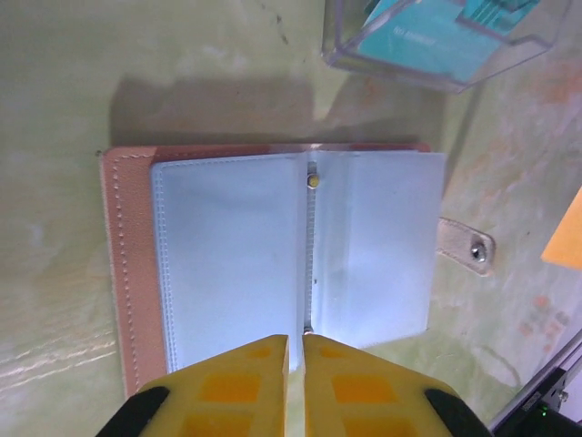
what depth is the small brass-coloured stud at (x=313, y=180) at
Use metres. It's about 0.143 metres away.
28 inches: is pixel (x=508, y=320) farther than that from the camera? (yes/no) No
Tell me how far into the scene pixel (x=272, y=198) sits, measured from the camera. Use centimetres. 13.2 centimetres, roughly.
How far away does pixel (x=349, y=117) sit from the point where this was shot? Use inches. Looks like 6.4 inches.
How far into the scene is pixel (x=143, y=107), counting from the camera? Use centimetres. About 11.1 centimetres.
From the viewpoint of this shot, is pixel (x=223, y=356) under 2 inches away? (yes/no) No
